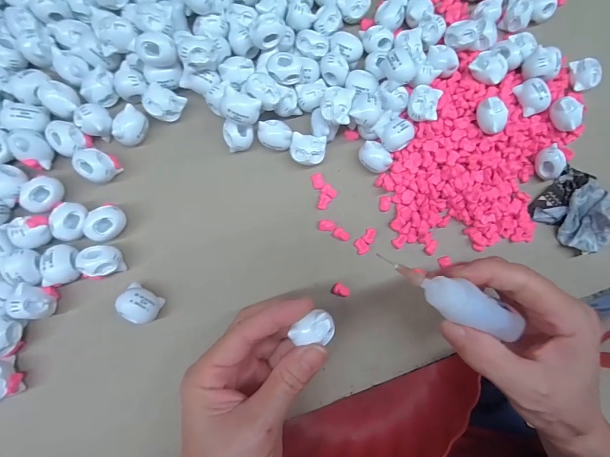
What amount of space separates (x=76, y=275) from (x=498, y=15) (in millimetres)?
379

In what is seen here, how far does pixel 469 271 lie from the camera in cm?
18.8

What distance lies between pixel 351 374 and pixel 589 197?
0.226 metres

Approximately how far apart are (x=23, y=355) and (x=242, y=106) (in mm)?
221

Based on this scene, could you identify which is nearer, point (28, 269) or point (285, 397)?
point (285, 397)

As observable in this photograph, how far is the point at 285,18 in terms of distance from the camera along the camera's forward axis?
0.269m

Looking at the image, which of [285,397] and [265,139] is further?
[265,139]

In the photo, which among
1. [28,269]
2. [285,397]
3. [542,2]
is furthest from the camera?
[542,2]

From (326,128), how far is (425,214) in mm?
98

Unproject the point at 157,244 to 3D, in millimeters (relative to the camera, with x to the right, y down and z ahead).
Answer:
(-106, 12, 269)

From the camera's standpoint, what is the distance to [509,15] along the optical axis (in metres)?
0.275

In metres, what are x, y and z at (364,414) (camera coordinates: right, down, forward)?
(0.063, 0.194, 0.360)

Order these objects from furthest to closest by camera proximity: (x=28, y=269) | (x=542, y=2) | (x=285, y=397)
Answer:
(x=542, y=2) > (x=28, y=269) > (x=285, y=397)

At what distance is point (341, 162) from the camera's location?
10.84 inches

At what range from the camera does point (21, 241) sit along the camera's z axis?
0.242 meters

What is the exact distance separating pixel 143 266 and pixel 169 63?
14.3cm

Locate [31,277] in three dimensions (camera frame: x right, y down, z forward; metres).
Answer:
(-0.172, 0.031, 0.244)

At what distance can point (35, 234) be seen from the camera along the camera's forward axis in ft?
0.800

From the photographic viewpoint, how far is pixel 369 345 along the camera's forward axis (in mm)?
259

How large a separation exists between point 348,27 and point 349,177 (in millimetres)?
126

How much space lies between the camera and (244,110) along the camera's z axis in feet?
0.791

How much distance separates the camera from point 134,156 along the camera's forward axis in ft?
0.903
